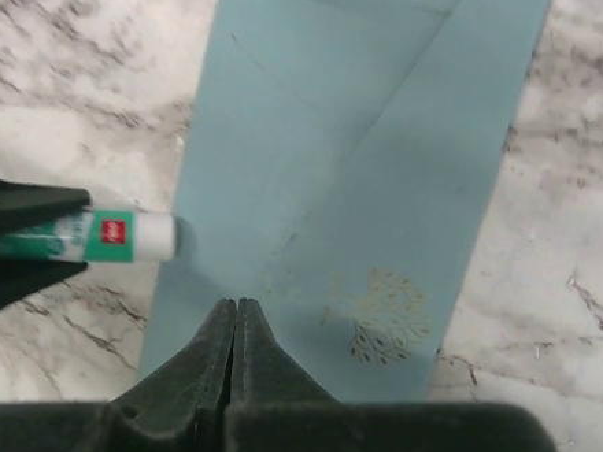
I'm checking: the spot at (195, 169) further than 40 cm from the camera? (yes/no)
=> no
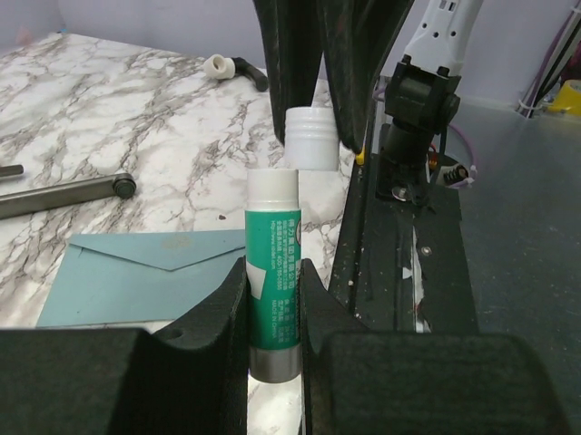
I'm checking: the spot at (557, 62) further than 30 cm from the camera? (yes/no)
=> yes
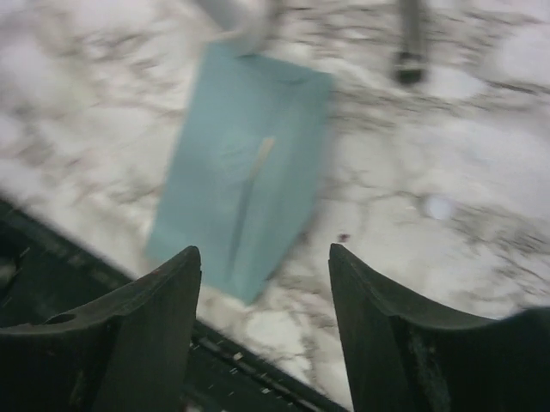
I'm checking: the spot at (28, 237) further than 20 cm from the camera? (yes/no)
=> yes
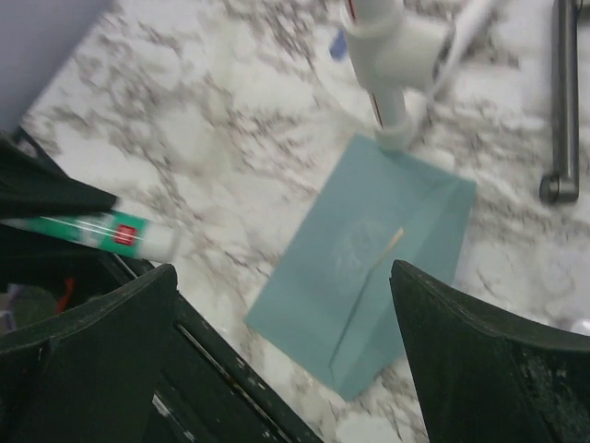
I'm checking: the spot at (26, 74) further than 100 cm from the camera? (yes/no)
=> no
